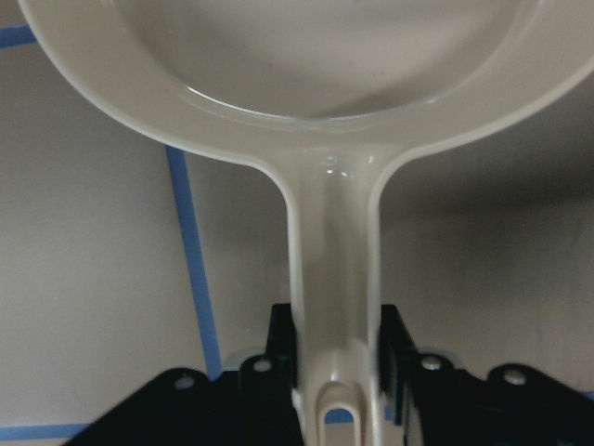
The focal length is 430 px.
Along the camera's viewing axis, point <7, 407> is 28.2 centimeters out.
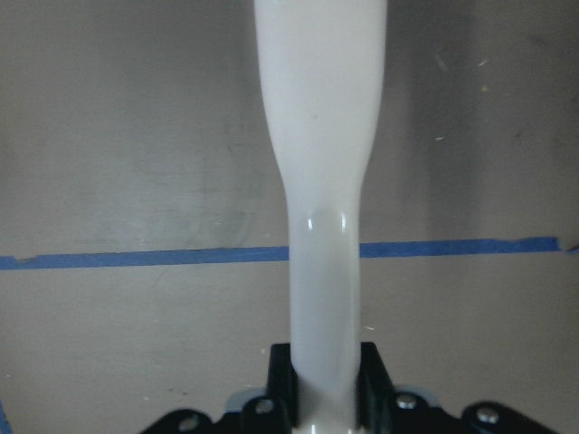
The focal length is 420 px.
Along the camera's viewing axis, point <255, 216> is 25.4 centimeters out.
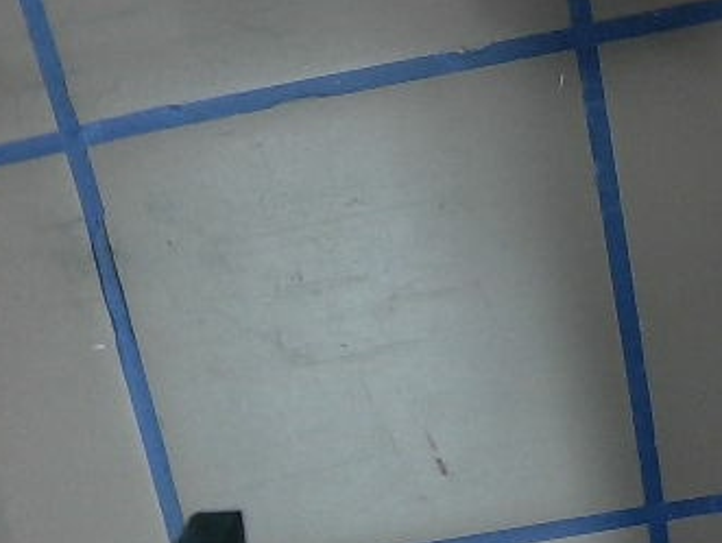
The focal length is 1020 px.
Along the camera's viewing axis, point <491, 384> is 49.2 centimeters out.
